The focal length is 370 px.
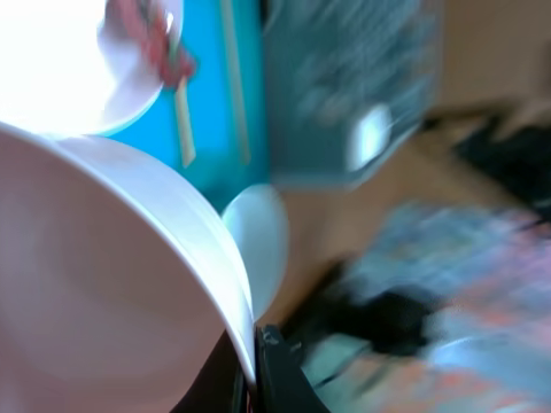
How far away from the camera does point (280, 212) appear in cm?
46.9

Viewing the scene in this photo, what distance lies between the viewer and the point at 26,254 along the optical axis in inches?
4.67

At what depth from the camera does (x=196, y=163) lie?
316 mm

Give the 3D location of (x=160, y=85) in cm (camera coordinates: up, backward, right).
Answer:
(8.0, -24.3, -7.7)

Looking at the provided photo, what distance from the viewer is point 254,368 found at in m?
0.072

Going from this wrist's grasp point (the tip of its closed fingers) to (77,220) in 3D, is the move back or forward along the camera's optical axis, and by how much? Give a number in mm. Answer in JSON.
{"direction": "forward", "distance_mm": 20}

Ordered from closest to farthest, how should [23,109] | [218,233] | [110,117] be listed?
1. [218,233]
2. [23,109]
3. [110,117]

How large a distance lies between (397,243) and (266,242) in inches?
28.72

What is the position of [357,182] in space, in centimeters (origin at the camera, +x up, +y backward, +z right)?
(2.5, -41.0, 8.8)

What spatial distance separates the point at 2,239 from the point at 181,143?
0.193 meters

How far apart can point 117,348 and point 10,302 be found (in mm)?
39

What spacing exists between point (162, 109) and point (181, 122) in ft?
0.074

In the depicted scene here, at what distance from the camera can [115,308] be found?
0.125 metres

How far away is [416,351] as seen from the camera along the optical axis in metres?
0.460

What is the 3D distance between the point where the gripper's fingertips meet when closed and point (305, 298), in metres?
0.482

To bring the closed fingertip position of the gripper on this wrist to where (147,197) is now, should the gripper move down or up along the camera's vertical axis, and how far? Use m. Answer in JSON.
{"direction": "up", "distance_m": 0.036}

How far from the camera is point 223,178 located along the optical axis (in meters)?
0.352

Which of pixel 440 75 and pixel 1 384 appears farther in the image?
pixel 440 75

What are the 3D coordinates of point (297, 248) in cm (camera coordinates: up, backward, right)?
(-5.9, -52.7, 3.0)

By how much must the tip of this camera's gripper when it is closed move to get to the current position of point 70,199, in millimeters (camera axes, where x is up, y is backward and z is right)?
(36, -16, -56)

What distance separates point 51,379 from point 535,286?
100.6 centimetres

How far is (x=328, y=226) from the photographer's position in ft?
2.077

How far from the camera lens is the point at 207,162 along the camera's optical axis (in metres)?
0.329

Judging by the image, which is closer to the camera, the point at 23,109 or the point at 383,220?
the point at 23,109

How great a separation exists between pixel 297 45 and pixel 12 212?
1.021 feet

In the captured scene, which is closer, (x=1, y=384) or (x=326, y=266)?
(x=1, y=384)

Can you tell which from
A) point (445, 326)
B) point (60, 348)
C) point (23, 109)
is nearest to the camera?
point (60, 348)
